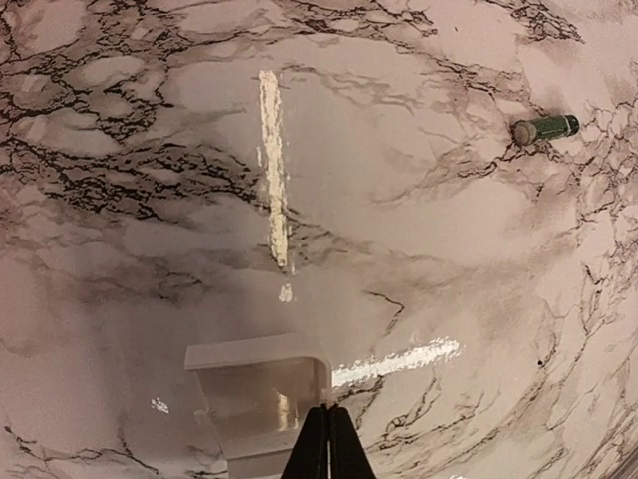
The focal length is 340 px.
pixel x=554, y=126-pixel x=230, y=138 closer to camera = pixel x=230, y=138
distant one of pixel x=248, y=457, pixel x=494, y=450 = pixel x=494, y=450
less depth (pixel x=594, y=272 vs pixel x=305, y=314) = pixel x=305, y=314
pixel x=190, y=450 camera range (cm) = 9.5
